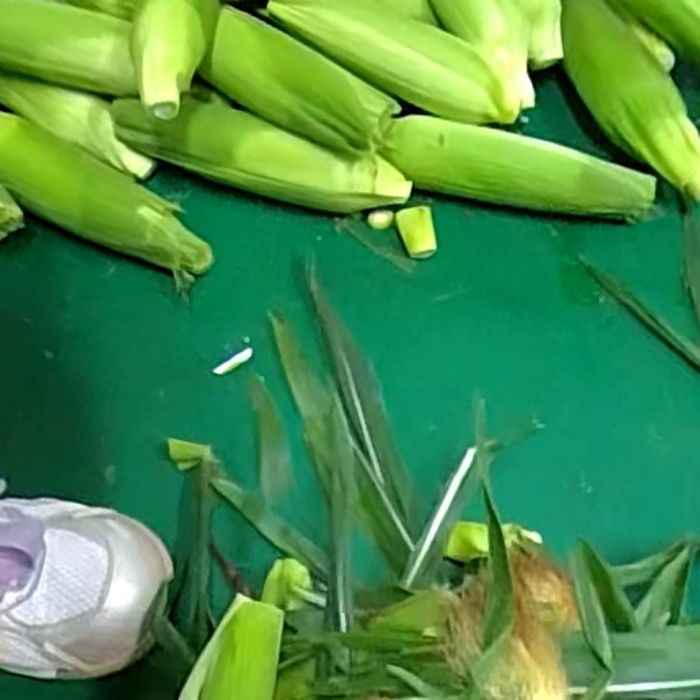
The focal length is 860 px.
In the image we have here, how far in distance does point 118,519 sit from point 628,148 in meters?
0.459

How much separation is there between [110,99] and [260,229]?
0.147 metres

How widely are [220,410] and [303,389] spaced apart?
5.7 centimetres

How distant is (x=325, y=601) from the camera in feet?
1.552

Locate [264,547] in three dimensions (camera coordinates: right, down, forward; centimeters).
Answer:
(-5.1, 11.9, 52.1)

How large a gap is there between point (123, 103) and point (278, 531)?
0.336 metres

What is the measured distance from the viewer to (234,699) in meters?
0.397

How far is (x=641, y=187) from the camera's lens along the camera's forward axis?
2.058 feet

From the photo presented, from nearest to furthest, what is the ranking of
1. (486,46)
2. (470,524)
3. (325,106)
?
1. (470,524)
2. (325,106)
3. (486,46)

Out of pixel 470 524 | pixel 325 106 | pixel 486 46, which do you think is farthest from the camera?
pixel 486 46

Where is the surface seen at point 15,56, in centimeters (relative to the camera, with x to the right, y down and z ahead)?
(-24.6, -21.6, 62.7)

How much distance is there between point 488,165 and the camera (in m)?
0.624

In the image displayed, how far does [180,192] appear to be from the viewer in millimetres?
665

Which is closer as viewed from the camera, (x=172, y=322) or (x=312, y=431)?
(x=312, y=431)

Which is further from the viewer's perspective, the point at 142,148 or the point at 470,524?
the point at 142,148

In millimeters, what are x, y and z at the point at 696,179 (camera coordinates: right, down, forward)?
(259, -127, 632)

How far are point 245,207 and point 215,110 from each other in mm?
77

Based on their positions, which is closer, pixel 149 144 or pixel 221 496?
pixel 221 496

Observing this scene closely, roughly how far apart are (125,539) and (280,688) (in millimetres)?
128

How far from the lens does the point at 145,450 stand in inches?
22.05

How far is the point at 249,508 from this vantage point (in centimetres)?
52.9

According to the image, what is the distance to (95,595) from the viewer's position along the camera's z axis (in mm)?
466

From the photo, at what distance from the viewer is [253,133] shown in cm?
61.4
